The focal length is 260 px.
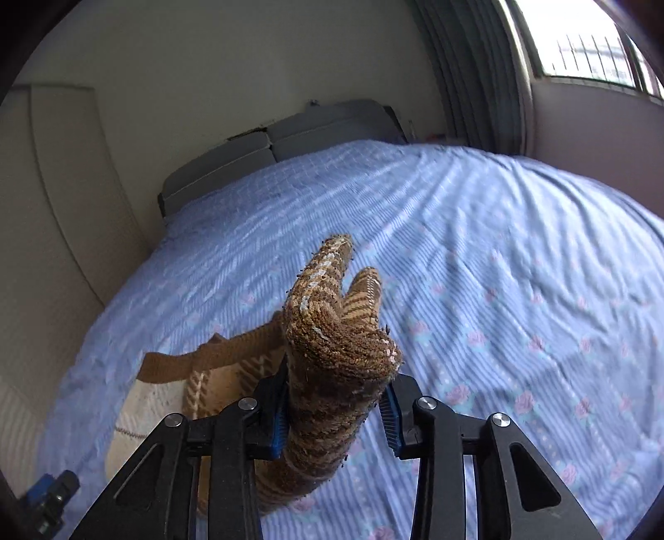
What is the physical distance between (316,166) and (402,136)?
2.856 ft

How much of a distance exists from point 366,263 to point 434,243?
11.1cm

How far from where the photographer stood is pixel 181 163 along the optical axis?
5.348 ft

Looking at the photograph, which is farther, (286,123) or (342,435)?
(286,123)

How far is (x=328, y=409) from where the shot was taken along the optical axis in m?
0.071

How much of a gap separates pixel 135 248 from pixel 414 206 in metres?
2.220

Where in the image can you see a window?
(581,37)

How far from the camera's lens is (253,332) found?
11.82 inches

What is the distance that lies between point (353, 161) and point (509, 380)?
1193mm

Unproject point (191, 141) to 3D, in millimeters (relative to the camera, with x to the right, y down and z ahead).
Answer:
(-1159, -1153, 1564)

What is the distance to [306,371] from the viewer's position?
68mm

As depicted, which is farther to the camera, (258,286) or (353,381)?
(258,286)

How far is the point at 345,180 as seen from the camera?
831 millimetres

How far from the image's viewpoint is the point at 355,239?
17.14 inches

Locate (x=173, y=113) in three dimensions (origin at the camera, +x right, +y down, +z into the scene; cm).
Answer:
(-131.5, -139.7, 140.1)

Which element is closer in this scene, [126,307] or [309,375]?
[309,375]

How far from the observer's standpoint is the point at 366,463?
16.6cm

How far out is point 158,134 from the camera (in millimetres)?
1447
